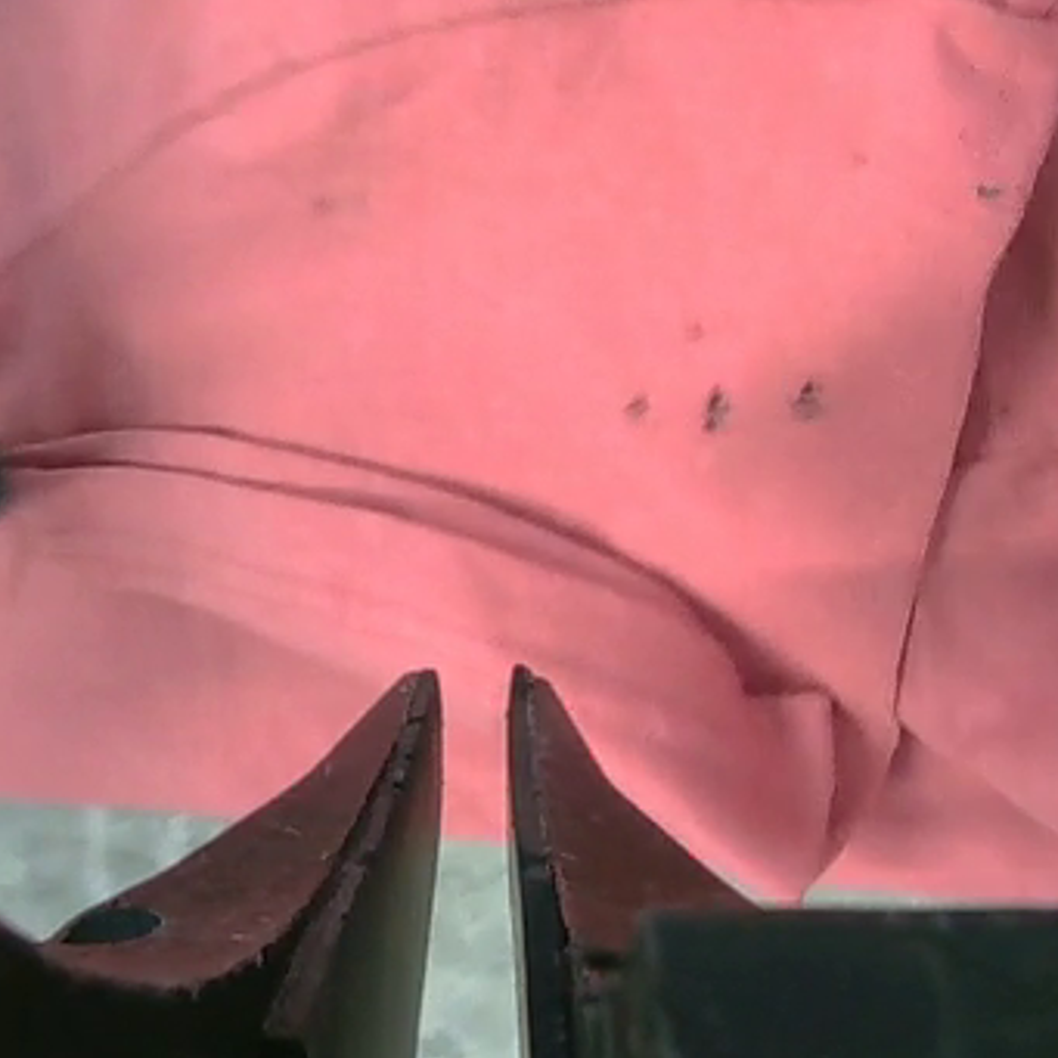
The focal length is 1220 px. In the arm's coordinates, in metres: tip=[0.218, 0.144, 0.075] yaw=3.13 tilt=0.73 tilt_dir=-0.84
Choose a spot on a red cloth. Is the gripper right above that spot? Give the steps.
Red cloth: at (637, 259)
Where the gripper would land: (663, 568)
Error right in the image ~ -0.006 m
Error up in the image ~ 0.048 m
Image right, in the arm's axes = (cos(yaw), sin(yaw)) = (cos(3.13), sin(3.13)) = (-1.000, 0.012)
Image up, in the arm's axes = (-sin(yaw), cos(yaw)) = (-0.012, -1.000)
Move = error right * image right + error up * image up = -0.006 * (-1.000, 0.012) + 0.048 * (-0.012, -1.000) = (0.005, -0.048) m
New position = tip + move = (0.218, 0.144) + (0.005, -0.048) = (0.223, 0.096) m
Length of the move = sqrt(0.005**2 + (-0.048)**2) = 0.048 m
Lined up (within 0.02 m)? 0.048 >= 0.02, so no
